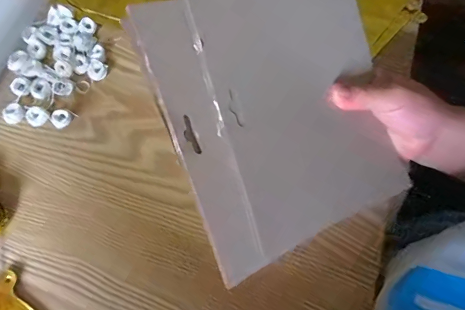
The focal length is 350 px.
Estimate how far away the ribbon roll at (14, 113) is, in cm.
36.8
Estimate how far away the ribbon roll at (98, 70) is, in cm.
38.1
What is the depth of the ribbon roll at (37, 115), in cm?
36.5
